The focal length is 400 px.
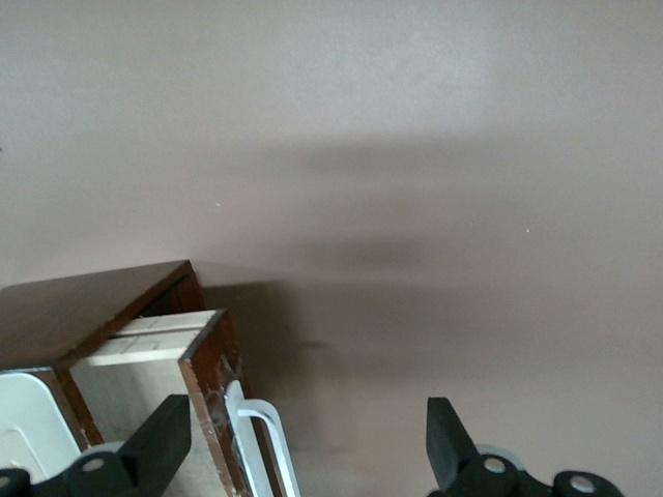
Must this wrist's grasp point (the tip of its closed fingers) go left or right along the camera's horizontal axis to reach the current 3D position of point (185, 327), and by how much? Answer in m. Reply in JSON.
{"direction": "left", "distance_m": 0.113}

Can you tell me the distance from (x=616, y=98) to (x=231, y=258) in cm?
41.7

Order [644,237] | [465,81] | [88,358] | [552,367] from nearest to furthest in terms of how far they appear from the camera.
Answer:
1. [88,358]
2. [465,81]
3. [644,237]
4. [552,367]

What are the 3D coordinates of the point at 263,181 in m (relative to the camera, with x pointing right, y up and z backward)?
(-0.077, 0.078, -0.431)

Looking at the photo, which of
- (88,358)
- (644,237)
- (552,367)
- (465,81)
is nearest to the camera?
(88,358)

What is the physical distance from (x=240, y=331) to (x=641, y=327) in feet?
1.503

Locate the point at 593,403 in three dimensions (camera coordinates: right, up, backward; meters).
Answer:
(0.308, -0.178, -0.477)

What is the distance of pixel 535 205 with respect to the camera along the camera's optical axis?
0.404 meters

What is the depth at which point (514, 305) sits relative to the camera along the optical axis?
0.445 meters

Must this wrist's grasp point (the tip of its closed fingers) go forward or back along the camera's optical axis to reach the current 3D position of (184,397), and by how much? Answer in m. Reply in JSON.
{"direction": "back", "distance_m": 0.024}

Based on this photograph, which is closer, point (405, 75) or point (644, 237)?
point (405, 75)

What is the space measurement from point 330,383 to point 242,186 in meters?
0.269

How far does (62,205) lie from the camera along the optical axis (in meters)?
0.473

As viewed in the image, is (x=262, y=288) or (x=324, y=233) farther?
(x=262, y=288)

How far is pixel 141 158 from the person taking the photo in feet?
1.443

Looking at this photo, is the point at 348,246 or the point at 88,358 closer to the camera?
the point at 88,358

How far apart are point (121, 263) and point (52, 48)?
0.238 meters

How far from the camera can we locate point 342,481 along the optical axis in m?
0.578

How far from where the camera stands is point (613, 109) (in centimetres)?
36.5

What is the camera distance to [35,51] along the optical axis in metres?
0.413

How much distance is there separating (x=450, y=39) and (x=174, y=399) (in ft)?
1.208

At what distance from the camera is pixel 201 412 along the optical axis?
0.304 metres

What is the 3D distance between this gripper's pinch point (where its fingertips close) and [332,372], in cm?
35.9

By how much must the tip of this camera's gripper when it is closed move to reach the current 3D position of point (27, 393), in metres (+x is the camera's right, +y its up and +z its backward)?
(-0.200, -0.044, -0.112)

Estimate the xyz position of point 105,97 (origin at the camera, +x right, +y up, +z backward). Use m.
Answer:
(-0.243, 0.165, -0.421)

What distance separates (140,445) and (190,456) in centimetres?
29.4

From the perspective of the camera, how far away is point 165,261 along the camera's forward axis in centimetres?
48.1
